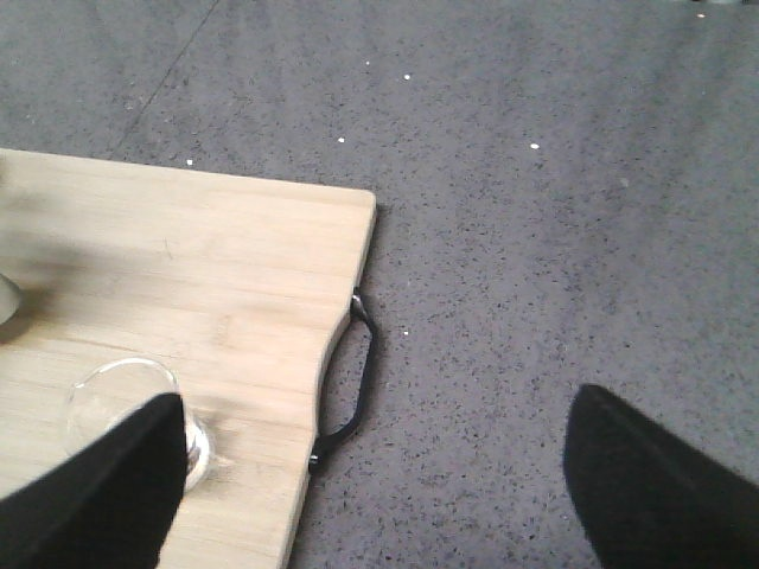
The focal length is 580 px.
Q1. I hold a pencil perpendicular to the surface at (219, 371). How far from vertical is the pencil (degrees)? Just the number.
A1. 1

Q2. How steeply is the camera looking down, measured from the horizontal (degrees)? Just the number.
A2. 53

